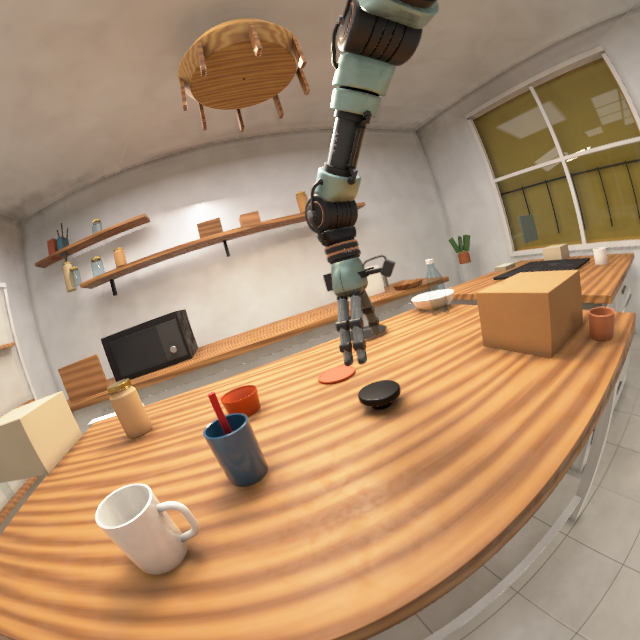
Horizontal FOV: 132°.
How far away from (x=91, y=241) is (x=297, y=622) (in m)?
2.796

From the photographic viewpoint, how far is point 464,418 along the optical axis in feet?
1.268

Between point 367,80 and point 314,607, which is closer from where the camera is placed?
point 314,607

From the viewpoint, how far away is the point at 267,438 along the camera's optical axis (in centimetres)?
50.9

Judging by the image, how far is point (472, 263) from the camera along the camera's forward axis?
3.109m

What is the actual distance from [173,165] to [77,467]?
8.716 feet

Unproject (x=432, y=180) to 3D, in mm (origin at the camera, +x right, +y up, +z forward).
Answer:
(1489, 1847, 3161)

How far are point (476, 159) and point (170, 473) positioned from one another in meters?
3.570

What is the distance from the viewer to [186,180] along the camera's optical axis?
2.223 metres

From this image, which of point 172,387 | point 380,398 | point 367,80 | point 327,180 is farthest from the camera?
point 172,387

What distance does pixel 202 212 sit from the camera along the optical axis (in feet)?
7.576

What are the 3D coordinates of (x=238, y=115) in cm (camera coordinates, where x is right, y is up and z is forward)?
(-48.8, 122.3, 130.3)

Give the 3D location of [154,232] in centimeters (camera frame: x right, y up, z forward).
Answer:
(-152.8, 80.8, 217.1)

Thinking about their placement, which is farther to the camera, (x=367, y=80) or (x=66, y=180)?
(x=66, y=180)

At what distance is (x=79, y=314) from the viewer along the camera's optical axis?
1.955 metres

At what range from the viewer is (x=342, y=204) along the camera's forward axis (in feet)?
1.407

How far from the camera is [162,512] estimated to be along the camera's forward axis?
240mm

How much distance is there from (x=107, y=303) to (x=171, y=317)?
1158 mm

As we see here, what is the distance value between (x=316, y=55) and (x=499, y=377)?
2.257 m

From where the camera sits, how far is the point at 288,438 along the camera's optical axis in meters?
0.492

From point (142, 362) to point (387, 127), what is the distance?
3.599 meters

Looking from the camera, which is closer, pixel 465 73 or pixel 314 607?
pixel 314 607

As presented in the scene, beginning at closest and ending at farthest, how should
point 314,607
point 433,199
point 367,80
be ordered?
point 314,607, point 367,80, point 433,199
